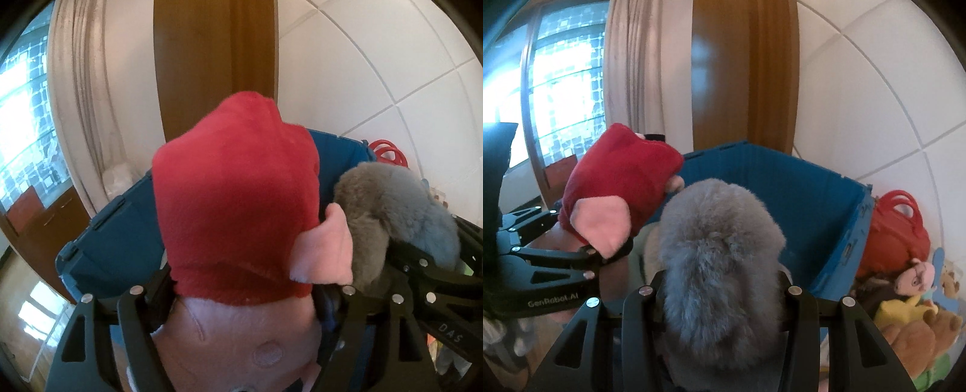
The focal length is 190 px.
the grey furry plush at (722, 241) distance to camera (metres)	0.088
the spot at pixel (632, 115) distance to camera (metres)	0.959
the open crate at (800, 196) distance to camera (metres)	0.496
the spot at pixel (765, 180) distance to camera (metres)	0.568
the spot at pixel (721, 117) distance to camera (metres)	0.616
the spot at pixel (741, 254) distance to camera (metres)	0.085
